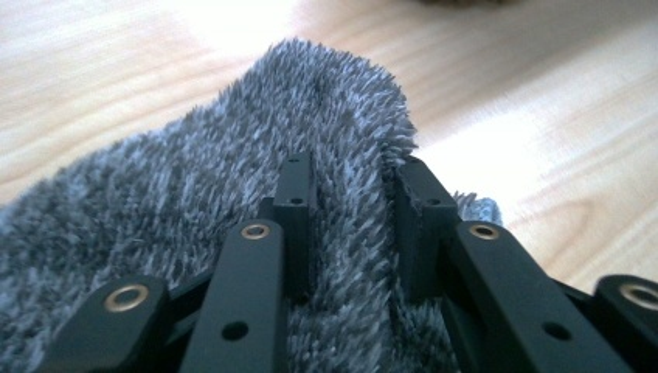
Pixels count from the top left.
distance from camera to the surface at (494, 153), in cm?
About 13.1 cm.
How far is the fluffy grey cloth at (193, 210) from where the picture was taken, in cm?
About 10.2 cm.
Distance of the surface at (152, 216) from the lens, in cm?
About 10.1 cm.
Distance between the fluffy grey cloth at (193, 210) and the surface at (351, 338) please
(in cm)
About 5.9 cm.
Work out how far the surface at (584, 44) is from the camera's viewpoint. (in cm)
About 16.3 cm.
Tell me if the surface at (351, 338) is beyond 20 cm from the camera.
No.
